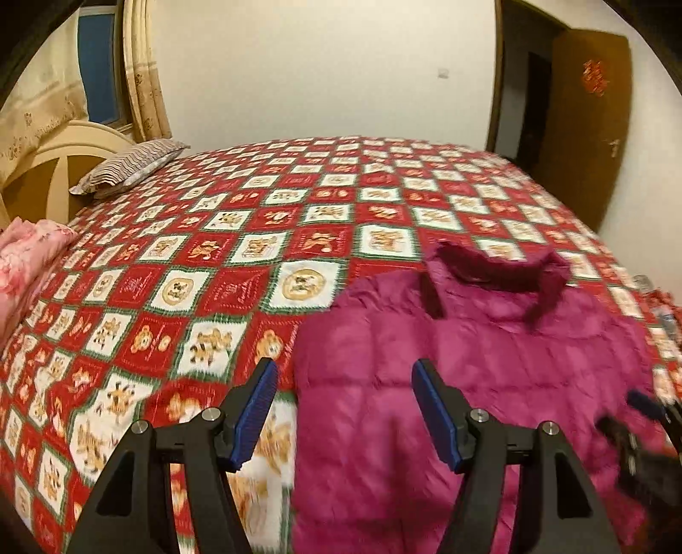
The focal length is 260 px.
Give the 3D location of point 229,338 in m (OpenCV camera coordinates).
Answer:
(-0.124, 0.046, 0.264)

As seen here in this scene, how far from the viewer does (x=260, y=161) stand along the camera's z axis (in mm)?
732

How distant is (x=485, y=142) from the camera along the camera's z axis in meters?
1.566

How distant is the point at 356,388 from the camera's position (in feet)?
0.619

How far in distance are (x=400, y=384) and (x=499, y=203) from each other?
522mm

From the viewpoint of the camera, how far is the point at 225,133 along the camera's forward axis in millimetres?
1432

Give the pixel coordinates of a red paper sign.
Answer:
(596, 77)

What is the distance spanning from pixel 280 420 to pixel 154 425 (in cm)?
13.4

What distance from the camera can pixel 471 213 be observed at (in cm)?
45.9

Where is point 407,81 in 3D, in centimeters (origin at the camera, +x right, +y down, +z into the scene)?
(42.1, -144.5, 131.0)

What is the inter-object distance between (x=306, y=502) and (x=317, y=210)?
1.406ft

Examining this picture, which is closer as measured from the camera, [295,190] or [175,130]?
[295,190]

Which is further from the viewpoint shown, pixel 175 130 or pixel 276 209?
pixel 175 130

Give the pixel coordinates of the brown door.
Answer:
[588,140]

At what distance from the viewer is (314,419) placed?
0.170 metres

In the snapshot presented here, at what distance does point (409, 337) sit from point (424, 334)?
0.053ft

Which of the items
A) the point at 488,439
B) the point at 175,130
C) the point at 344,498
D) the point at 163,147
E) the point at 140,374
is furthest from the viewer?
the point at 175,130

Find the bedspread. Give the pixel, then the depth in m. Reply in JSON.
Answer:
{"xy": [255, 238], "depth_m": 0.401}

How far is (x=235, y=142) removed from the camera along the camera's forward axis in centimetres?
149.6

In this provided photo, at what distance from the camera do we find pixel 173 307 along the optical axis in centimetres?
29.8
